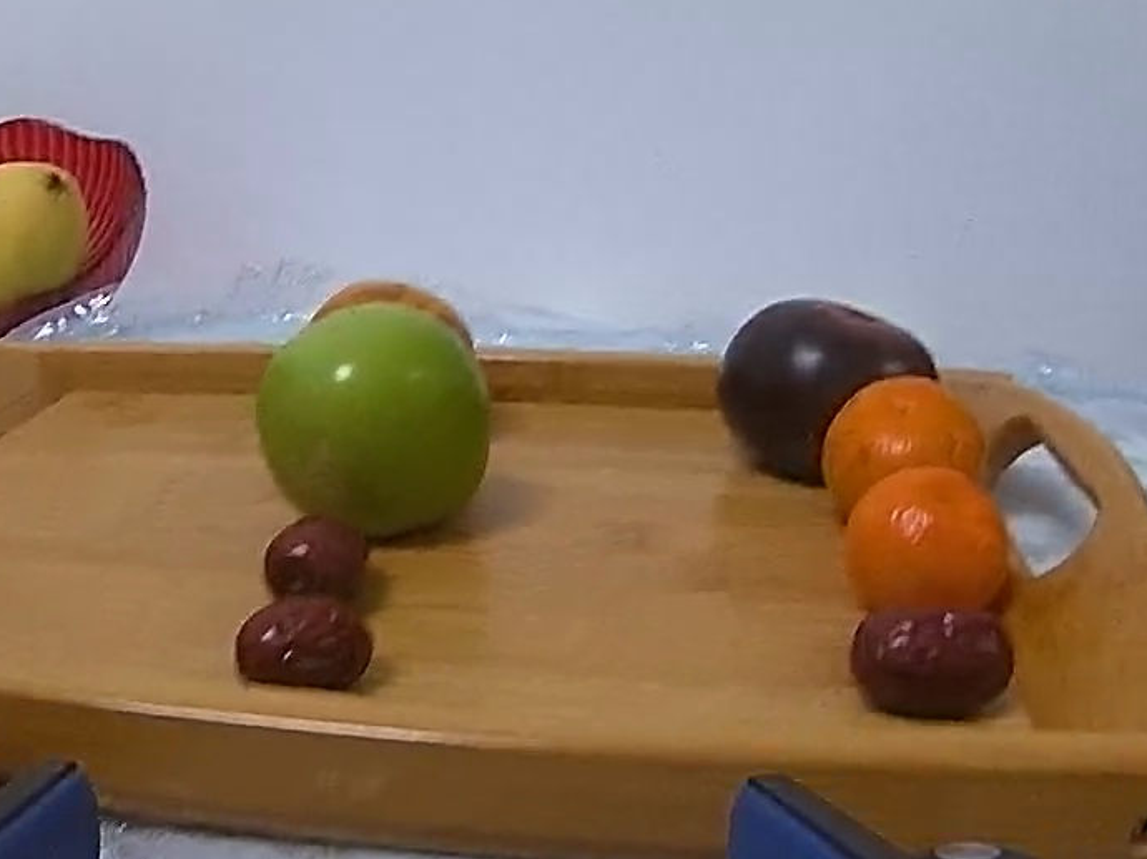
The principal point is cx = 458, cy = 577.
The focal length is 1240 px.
how far is the green apple from the camera along each axis (x right, y down, z forward)? give three numbers in inches. Answer: [-0.5, -0.7, 11.4]
From the gripper camera's point of view, where exactly is the tangerine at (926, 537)? Please answer with x, y, z in inches using the axes x right, y down, z forward. Answer: [4.2, 0.4, 9.6]
